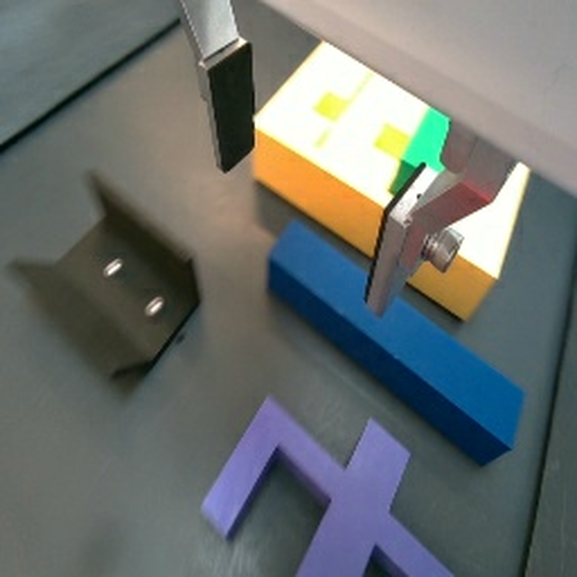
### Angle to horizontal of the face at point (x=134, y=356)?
About 51 deg

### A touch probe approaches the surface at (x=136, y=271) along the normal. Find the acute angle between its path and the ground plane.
About 89 deg

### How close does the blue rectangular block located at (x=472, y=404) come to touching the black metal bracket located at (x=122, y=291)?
About 58 mm

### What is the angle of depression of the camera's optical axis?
About 56 deg

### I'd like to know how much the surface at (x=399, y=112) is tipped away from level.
About 4 deg

